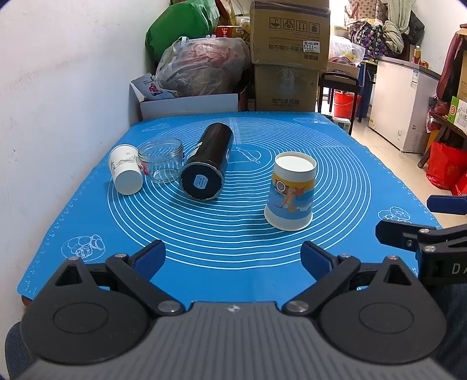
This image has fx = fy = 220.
What distance is the paper cup seen at (287, 211) from the camera at? Tell me briefly.
Approximately 10.7 inches.
1 inch of clearance, enough for the paper cup seen at (287, 211)?
no
Could you tell me whether the black tumbler would fit into a gap 1.1 inches wide?
no
Check the length of the paper cup seen at (287, 211). Tell me briefly.
Roughly 4.1 inches.
Depth estimate for the plastic bag seen at (200, 66), please. Tell me briefly.
Roughly 28.2 inches from the viewpoint.
